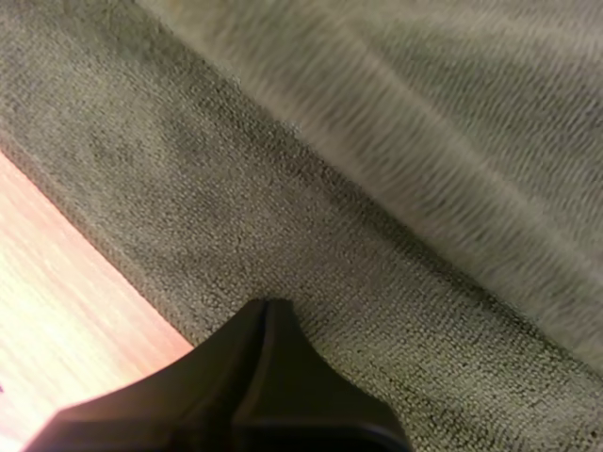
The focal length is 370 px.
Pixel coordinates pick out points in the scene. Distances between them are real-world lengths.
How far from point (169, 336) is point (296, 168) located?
0.09 m

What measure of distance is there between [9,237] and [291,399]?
119 millimetres

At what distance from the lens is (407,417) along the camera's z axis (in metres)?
0.16

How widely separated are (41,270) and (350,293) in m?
0.12

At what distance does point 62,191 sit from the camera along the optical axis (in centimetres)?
16.8

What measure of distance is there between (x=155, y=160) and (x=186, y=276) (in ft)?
0.18

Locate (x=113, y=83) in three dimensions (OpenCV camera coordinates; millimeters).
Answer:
(-93, -67, 173)

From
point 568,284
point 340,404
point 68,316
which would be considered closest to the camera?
point 340,404

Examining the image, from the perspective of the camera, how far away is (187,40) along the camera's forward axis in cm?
17.2

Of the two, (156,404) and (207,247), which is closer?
(156,404)

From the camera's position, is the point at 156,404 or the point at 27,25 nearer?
the point at 156,404

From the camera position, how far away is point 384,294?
0.16 meters

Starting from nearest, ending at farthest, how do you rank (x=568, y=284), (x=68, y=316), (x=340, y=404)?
(x=340, y=404)
(x=68, y=316)
(x=568, y=284)

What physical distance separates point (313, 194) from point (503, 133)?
91mm

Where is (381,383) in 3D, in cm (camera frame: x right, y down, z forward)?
(3.2, 7.1, 16.1)

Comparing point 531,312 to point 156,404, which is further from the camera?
point 531,312

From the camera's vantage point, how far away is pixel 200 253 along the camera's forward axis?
167 millimetres

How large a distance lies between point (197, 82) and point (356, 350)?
14.4 centimetres

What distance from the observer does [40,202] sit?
137 millimetres

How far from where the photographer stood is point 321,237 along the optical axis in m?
0.17

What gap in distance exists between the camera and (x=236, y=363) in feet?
0.33

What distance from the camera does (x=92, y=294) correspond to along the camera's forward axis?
126 mm

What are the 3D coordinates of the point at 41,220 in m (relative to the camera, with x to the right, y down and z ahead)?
(-0.094, -0.001, 0.128)
